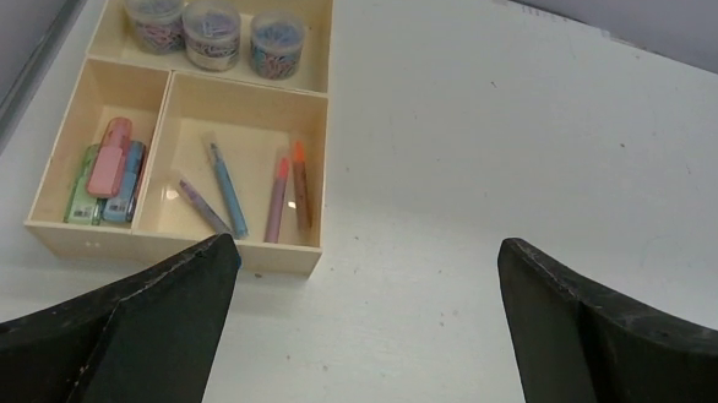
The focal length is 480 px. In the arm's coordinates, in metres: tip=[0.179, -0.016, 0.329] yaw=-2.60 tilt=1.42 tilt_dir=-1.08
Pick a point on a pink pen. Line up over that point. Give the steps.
Pink pen: pixel (104, 181)
Where the gripper would land: (265, 387)
Offset right in the picture ~ -0.164 m
Offset up in the picture ~ 0.160 m
Picture right, in the arm's axes = (cos(yaw), sin(yaw)) = (cos(-2.60), sin(-2.60)) = (-0.857, -0.516)
Picture up, in the arm's axes = (-sin(yaw), cos(yaw)) = (0.516, -0.857)
Move = offset right * picture right + offset up * picture up = -0.164 * (-0.857, -0.516) + 0.160 * (0.516, -0.857) = (0.223, -0.052) m
New position = tip + move = (0.179, -0.016) + (0.223, -0.052) = (0.402, -0.068) m
Distance to move = sqrt(0.223**2 + (-0.052)**2) = 0.229 m
Already lined up (within 0.02 m)? 0.229 >= 0.02, so no
